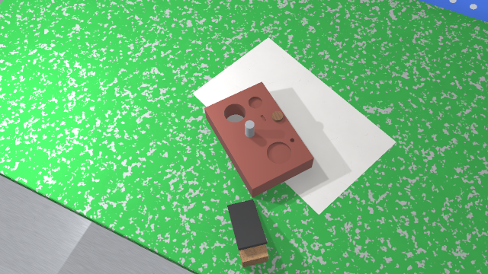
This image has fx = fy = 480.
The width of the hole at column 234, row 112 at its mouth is 4.5 cm.
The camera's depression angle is 61°.
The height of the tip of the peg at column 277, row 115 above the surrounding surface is 0.8 cm.
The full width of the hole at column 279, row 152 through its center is 4.9 cm.
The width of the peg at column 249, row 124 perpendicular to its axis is 1.9 cm.
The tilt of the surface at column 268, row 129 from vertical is 90°.
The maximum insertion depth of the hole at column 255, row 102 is 0.8 cm.
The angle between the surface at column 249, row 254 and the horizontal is 0°.
